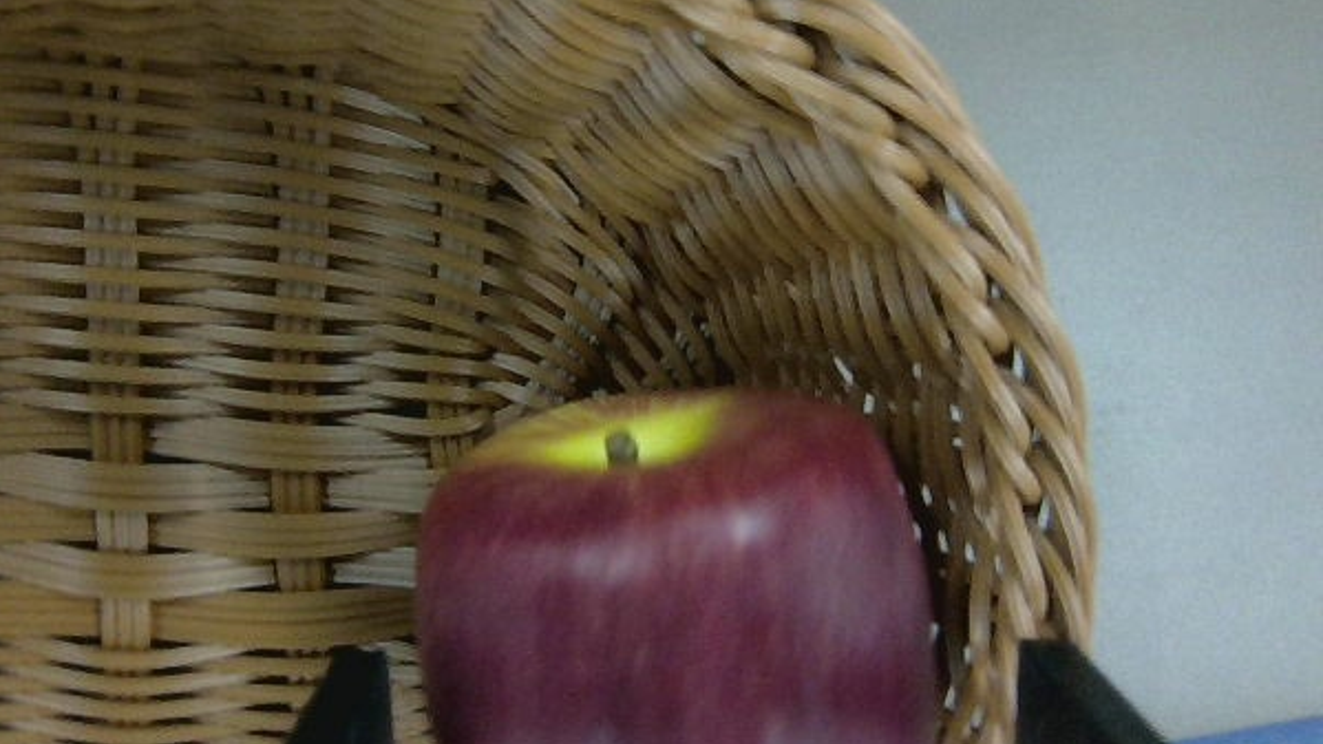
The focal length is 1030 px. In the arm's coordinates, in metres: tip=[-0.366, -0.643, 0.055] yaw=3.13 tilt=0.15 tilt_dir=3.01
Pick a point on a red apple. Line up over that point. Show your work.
Red apple: at (676, 590)
Going straight down, the gripper lands at: (697, 670)
Offset right in the picture ~ -0.007 m
Offset up in the picture ~ 0.023 m
Picture right, in the arm's axes = (cos(yaw), sin(yaw)) = (cos(3.13), sin(3.13)) = (-1.000, 0.012)
Picture up, in the arm's axes = (-sin(yaw), cos(yaw)) = (-0.012, -1.000)
Move = offset right * picture right + offset up * picture up = -0.007 * (-1.000, 0.012) + 0.023 * (-0.012, -1.000) = (0.007, -0.023) m
New position = tip + move = (-0.366, -0.643) + (0.007, -0.023) = (-0.359, -0.666) m
Length of the move = sqrt(0.007**2 + (-0.023)**2) = 0.024 m
Already lined up (within 0.02 m)? 0.024 >= 0.02, so no
